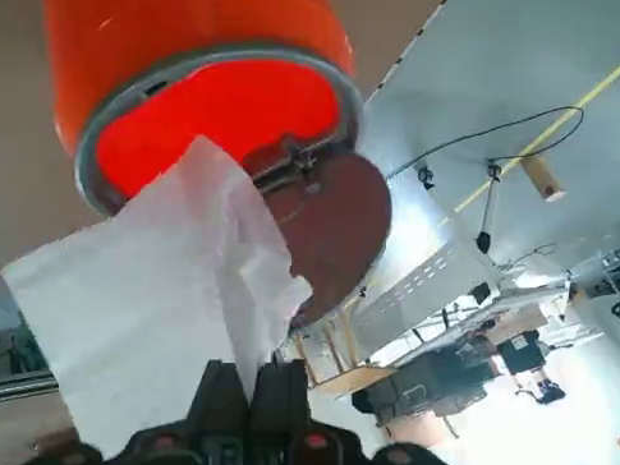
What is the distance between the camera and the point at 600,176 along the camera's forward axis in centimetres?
314.8

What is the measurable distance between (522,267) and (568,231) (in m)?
0.58

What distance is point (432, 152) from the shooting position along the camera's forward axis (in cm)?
226.2

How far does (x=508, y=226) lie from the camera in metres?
3.41

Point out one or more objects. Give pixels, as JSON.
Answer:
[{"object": "white tissue", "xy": [162, 290]}]

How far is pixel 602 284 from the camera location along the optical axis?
18.899 feet

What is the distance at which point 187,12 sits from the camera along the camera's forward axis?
0.709 ft

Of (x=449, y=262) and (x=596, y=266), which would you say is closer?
(x=449, y=262)

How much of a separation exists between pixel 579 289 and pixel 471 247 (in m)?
3.97

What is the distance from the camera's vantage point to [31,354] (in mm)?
2211

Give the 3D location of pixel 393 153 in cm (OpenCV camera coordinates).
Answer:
(35.9, -34.2, 216.8)

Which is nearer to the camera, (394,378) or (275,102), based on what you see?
(275,102)

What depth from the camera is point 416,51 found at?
5.488ft

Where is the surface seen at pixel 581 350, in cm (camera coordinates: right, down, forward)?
(284.7, 124.5, 530.6)

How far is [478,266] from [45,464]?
2.33m

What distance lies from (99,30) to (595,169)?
3.34m

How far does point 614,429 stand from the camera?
16.633 feet

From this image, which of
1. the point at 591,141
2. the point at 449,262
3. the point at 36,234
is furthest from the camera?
the point at 591,141
